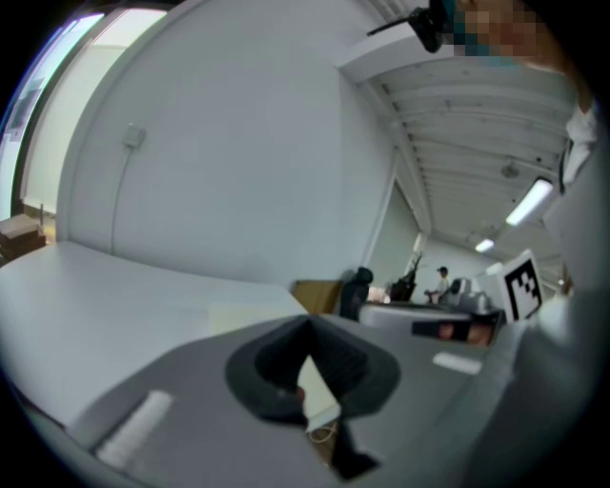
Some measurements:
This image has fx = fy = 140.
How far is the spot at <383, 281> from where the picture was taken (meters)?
2.729
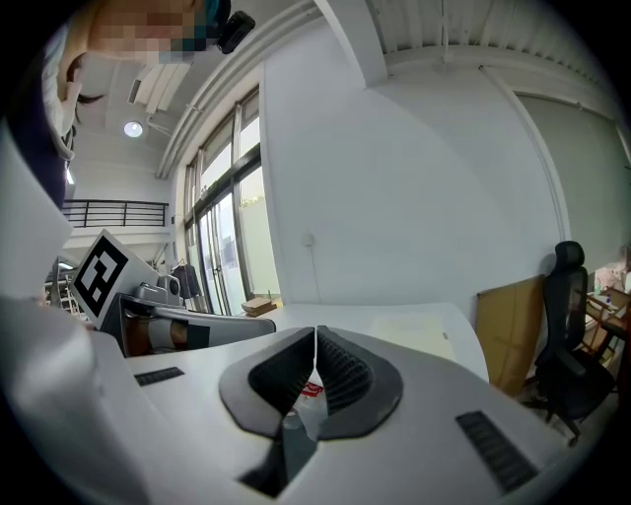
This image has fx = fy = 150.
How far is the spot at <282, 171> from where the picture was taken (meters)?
1.178
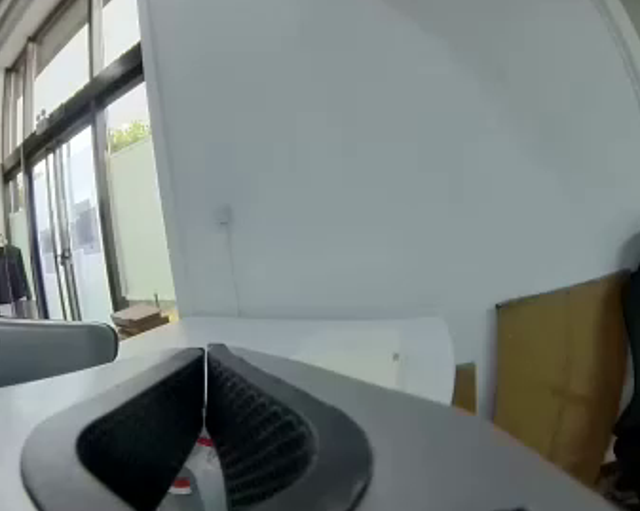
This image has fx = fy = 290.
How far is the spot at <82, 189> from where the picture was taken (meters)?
1.852
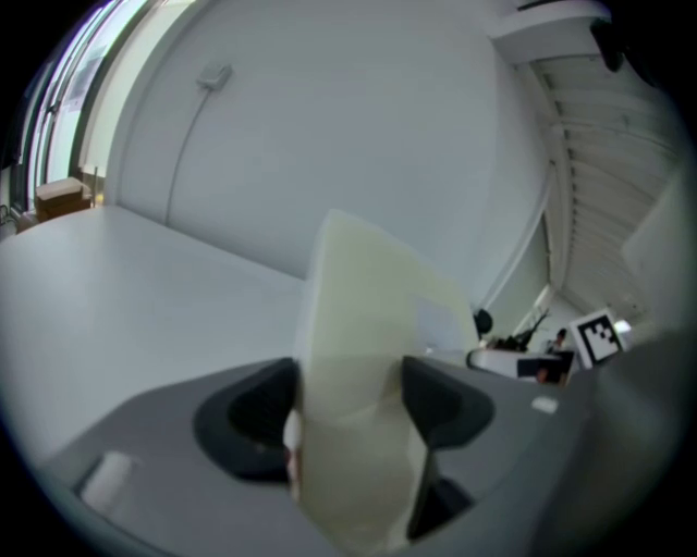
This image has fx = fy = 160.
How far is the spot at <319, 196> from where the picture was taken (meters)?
0.470
